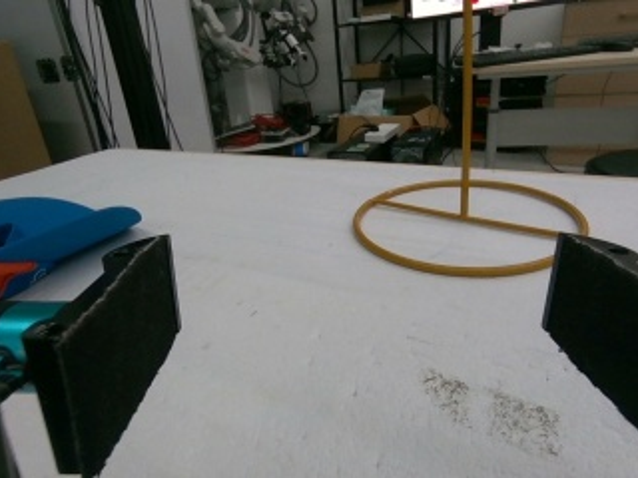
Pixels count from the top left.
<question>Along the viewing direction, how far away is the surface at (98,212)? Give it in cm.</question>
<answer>31.2</answer>
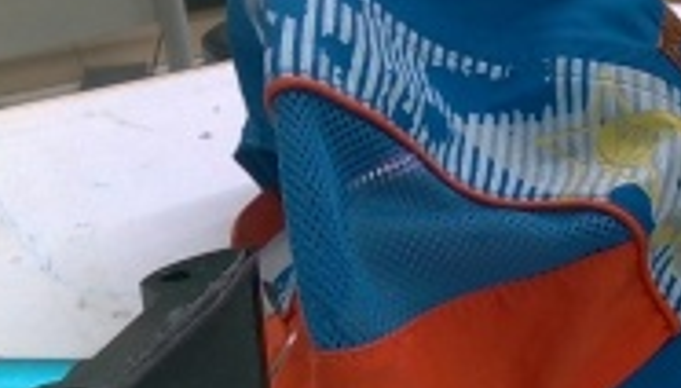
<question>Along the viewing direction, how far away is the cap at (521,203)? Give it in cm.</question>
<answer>18.1</answer>
